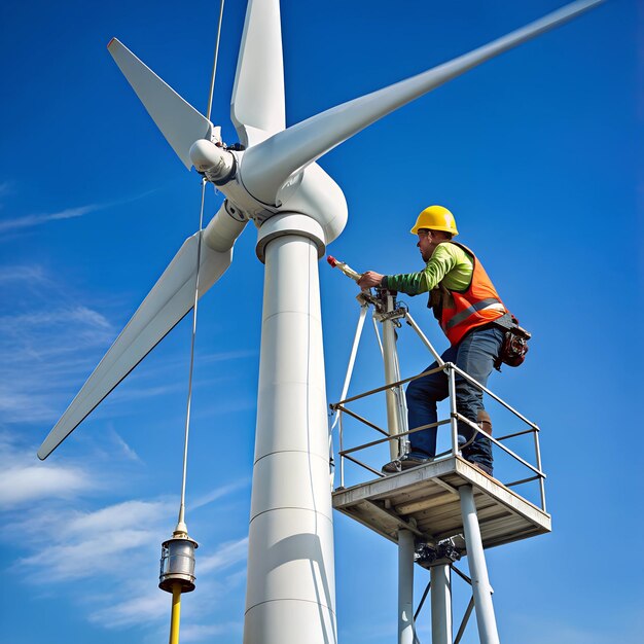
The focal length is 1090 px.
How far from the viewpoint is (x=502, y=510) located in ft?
52.9

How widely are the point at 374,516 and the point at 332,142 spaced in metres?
5.80

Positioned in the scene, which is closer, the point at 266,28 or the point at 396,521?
the point at 396,521

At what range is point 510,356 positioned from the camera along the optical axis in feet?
57.5

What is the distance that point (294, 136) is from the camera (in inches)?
684

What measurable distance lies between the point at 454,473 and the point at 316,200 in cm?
556

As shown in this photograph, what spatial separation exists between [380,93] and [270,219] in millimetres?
2885

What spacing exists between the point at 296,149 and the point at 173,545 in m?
7.04

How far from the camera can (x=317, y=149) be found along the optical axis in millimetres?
17062

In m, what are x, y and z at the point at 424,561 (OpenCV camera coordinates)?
(1.60, 3.75, 17.03)

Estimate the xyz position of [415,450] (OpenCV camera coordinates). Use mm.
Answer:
(1384, 1903, 16156)

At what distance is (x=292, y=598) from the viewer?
46.7 feet

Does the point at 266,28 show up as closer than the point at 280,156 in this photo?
No

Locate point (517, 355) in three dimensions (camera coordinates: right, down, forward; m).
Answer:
(3.16, 0.54, 17.55)

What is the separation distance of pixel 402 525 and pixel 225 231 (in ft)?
20.6

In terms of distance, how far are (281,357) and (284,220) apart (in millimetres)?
2586

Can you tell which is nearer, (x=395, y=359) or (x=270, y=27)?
(x=395, y=359)

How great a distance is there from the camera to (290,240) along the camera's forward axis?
1783 cm

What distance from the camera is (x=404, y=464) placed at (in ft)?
51.8

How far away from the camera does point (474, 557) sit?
1496cm

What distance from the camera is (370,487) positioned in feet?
51.7
